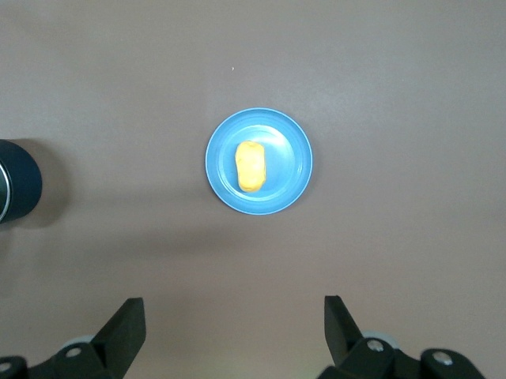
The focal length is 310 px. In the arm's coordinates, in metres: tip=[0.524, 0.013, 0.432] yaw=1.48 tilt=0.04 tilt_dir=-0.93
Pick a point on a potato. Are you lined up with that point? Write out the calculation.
Potato: at (251, 167)
Spot straight below the gripper: (253, 191)
Offset right in the image ~ -0.004 m
Offset up in the image ~ 0.046 m
Image right, in the arm's axes = (cos(yaw), sin(yaw)) = (cos(1.48), sin(1.48)) = (0.091, 0.996)
Image up, in the arm's axes = (-sin(yaw), cos(yaw)) = (-0.996, 0.091)
Move = offset right * image right + offset up * image up = -0.004 * (0.091, 0.996) + 0.046 * (-0.996, 0.091) = (-0.046, 0.000) m
New position = tip + move = (0.524, 0.013) + (-0.046, 0.000) = (0.478, 0.013) m
Distance to move = sqrt((-0.046)**2 + 0.000**2) = 0.046 m
Lined up (within 0.02 m)? 0.046 >= 0.02, so no
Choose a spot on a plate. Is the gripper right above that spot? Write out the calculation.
Plate: at (288, 158)
Spot straight below the gripper: (253, 191)
Offset right in the image ~ 0.065 m
Offset up in the image ~ 0.059 m
Image right, in the arm's axes = (cos(yaw), sin(yaw)) = (cos(1.48), sin(1.48)) = (0.091, 0.996)
Image up, in the arm's axes = (-sin(yaw), cos(yaw)) = (-0.996, 0.091)
Move = offset right * image right + offset up * image up = 0.065 * (0.091, 0.996) + 0.059 * (-0.996, 0.091) = (-0.053, 0.070) m
New position = tip + move = (0.524, 0.013) + (-0.053, 0.070) = (0.471, 0.083) m
Distance to move = sqrt((-0.053)**2 + 0.070**2) = 0.088 m
Lined up (within 0.02 m)? 0.088 >= 0.02, so no
